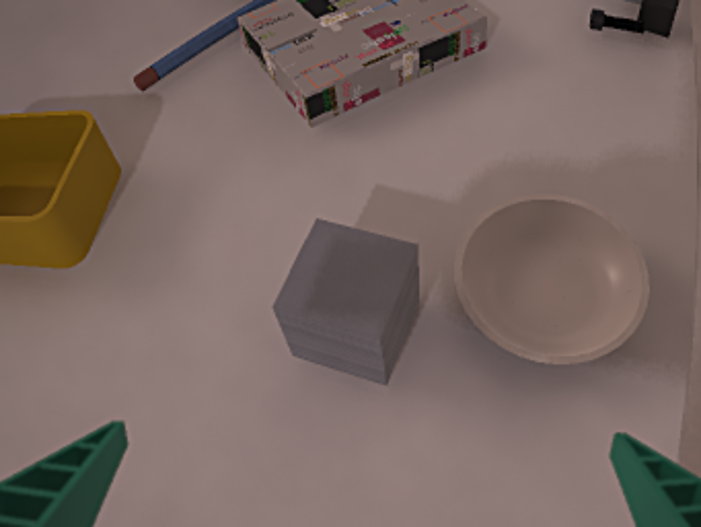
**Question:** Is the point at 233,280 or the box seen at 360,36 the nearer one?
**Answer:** the point at 233,280

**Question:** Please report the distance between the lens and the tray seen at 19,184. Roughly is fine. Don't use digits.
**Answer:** three hundred twenty-four millimetres

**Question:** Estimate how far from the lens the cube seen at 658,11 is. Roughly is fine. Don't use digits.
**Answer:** three hundred thirty millimetres

